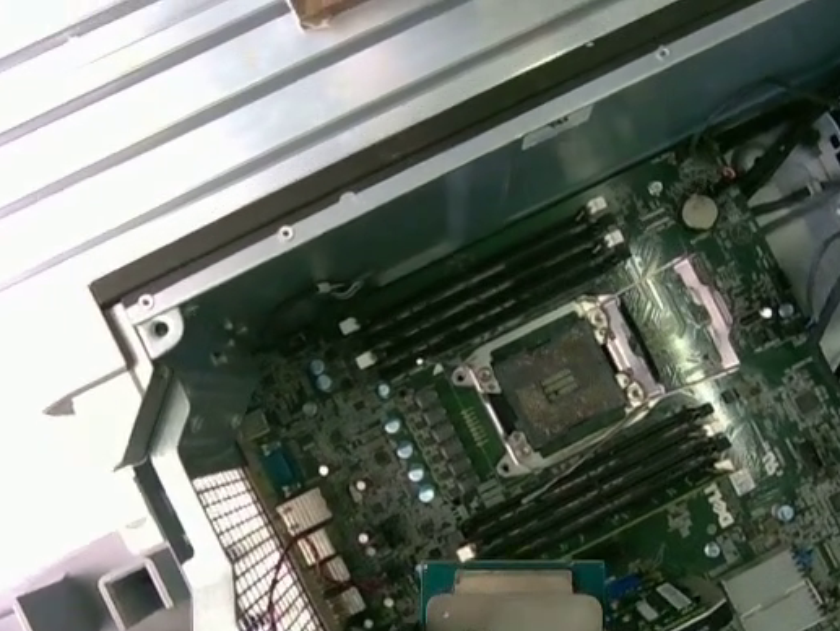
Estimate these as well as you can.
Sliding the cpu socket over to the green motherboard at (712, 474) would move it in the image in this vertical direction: down.
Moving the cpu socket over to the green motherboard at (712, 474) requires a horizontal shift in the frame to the right.
